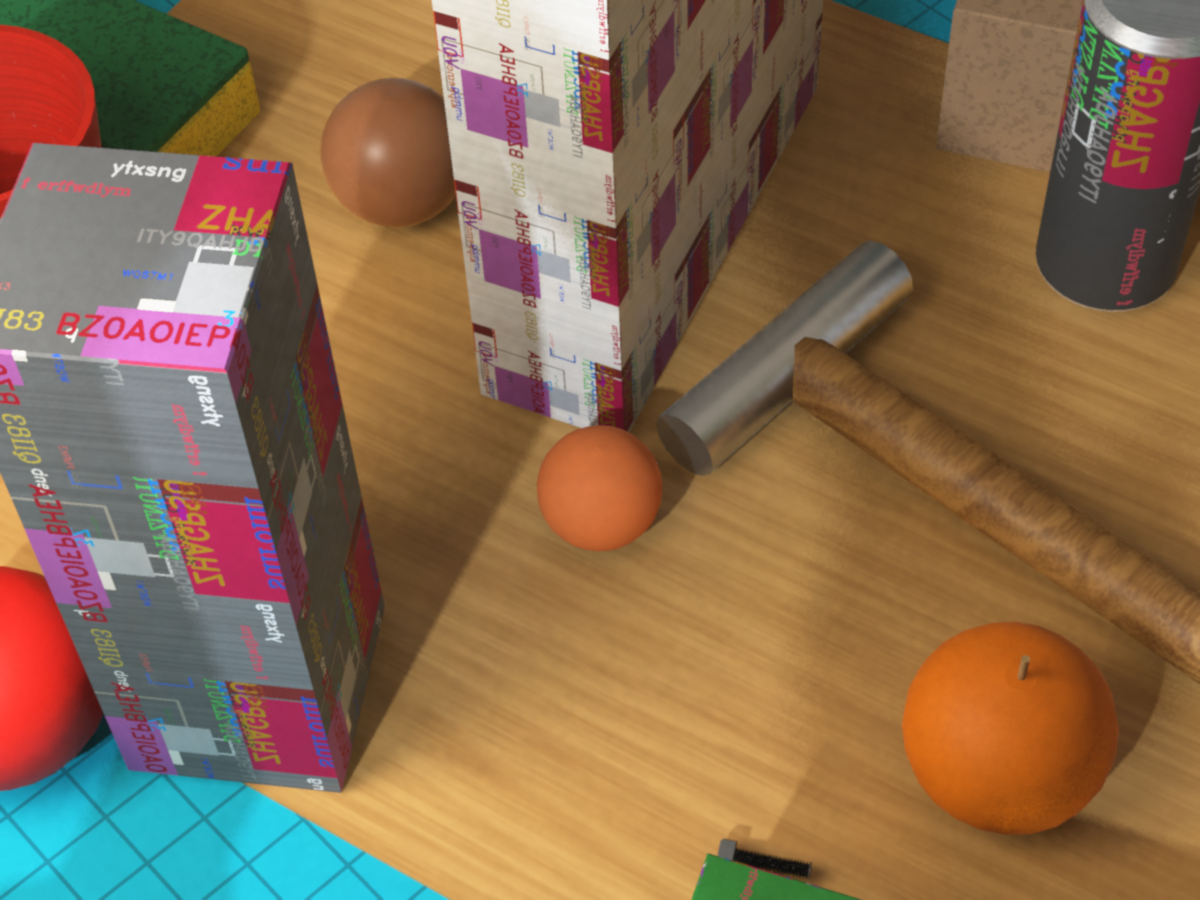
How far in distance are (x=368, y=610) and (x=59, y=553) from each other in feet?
0.440

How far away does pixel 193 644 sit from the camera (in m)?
0.623

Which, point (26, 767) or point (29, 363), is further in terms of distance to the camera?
point (26, 767)

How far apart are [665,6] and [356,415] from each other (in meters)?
0.206

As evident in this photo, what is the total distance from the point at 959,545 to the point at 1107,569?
0.056 m

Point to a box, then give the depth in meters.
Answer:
[187, 459], 0.548 meters

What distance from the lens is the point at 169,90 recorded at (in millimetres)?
836

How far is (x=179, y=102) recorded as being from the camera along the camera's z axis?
0.832m

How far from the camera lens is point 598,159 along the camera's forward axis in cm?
65.6

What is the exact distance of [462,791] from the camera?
2.249ft

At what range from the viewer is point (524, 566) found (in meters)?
0.737

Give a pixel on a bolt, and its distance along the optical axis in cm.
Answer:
(763,861), 65.9 cm

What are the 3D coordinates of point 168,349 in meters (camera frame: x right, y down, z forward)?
(-0.105, -0.024, 0.520)

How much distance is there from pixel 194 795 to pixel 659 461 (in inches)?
7.85

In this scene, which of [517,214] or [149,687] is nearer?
[149,687]

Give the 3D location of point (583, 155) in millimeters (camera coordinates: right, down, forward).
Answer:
(-5, -90, 658)

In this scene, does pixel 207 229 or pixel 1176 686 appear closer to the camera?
pixel 207 229

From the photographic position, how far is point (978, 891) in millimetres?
659

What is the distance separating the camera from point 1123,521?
740 millimetres
